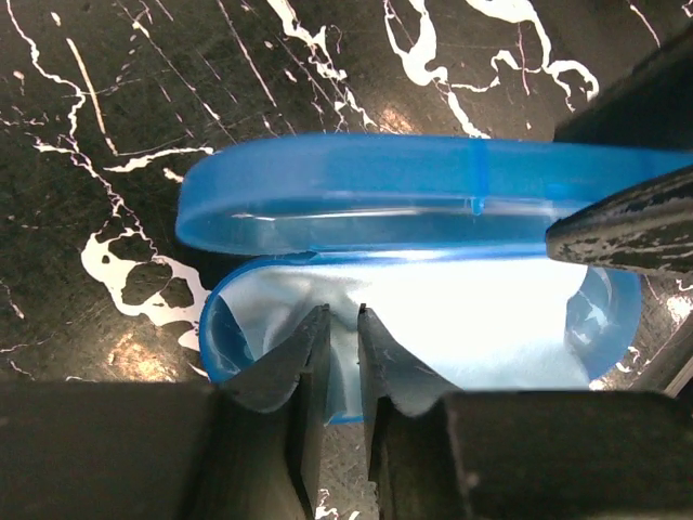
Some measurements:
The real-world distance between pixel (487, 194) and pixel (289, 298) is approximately 7.5 cm.
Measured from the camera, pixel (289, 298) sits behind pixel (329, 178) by 6.0 cm.
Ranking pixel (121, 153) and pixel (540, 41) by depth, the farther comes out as pixel (540, 41).
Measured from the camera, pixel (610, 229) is 8.5 cm away.
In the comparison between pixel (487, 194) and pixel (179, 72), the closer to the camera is pixel (487, 194).
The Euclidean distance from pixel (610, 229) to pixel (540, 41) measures 12.7 cm.
